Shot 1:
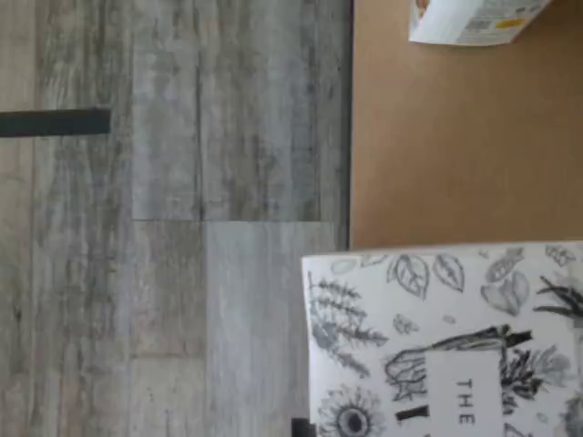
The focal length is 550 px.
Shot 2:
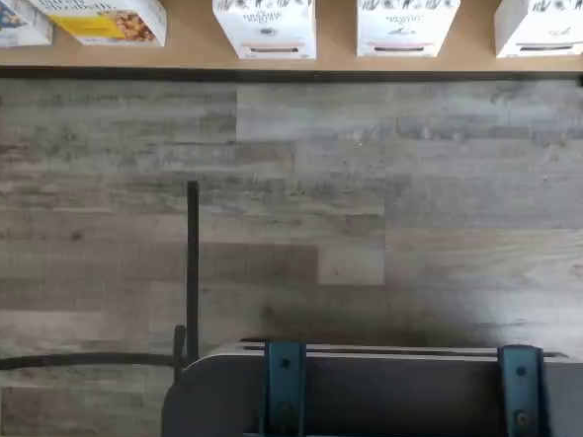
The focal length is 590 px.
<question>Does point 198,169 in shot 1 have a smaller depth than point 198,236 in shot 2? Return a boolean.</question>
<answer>true</answer>
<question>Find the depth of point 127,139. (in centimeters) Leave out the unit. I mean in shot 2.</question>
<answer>100.6</answer>
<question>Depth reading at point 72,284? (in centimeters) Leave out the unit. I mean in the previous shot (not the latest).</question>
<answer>39.3</answer>
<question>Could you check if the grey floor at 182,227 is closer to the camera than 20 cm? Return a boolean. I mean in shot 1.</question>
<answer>false</answer>
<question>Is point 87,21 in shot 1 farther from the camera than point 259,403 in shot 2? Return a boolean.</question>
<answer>false</answer>
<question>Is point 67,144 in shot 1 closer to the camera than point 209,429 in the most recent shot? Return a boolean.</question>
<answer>true</answer>
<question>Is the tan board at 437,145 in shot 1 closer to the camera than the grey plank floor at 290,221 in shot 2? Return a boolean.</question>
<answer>true</answer>
